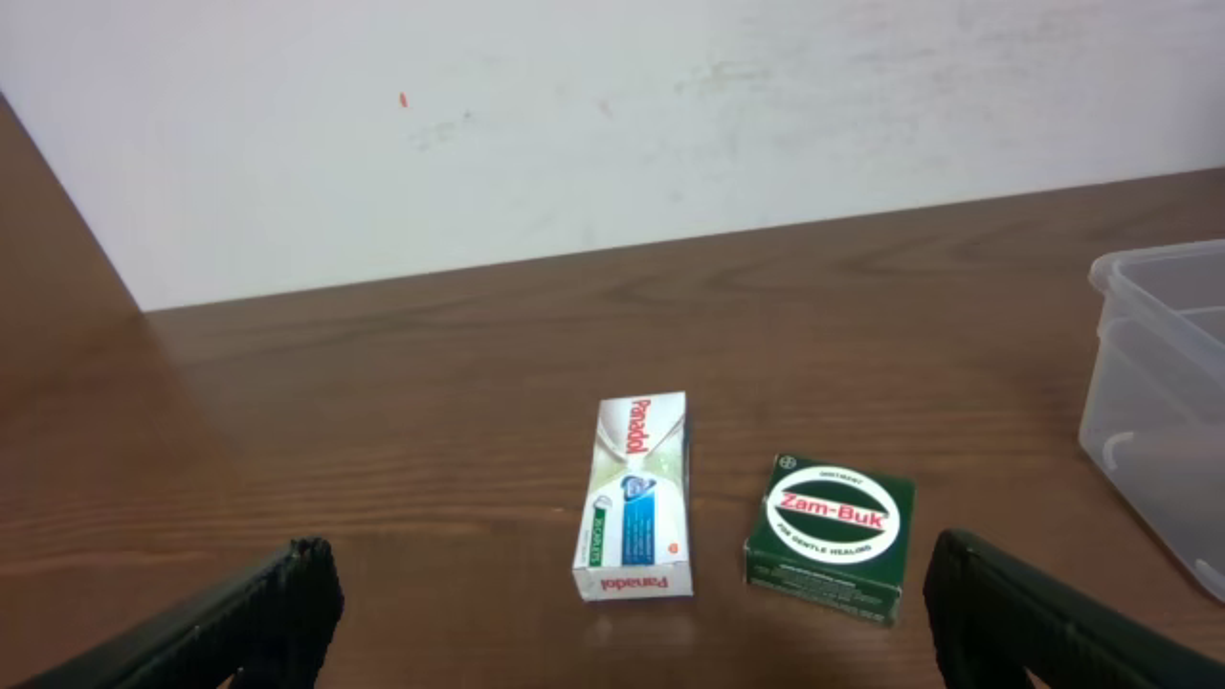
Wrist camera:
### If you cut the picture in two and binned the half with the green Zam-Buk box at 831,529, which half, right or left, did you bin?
right

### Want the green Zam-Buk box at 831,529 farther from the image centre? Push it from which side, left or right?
left

